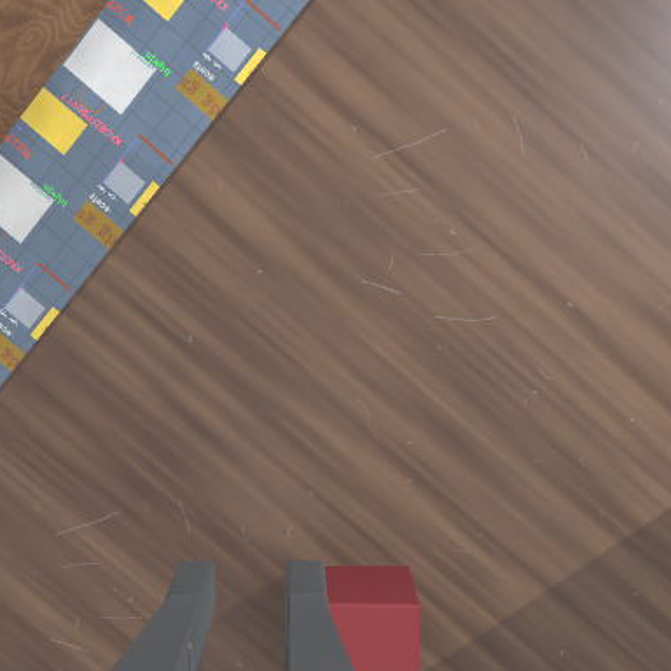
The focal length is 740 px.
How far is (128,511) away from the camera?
0.801ft

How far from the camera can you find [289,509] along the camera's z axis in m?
0.245

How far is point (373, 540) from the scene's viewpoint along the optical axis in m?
0.247

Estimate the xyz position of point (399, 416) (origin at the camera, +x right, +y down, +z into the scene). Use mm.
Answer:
(21, 27, 243)

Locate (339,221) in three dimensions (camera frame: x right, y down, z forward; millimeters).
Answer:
(1, -36, 236)

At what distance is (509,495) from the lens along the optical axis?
247 mm

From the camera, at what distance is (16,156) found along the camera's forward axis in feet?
3.077

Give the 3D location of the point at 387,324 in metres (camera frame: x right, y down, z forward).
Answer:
(0.016, -0.004, 0.240)

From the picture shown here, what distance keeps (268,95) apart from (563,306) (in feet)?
0.374

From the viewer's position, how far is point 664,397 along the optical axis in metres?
0.244

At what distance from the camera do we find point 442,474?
9.66 inches

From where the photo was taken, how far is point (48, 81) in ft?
3.050

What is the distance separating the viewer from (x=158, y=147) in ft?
3.089
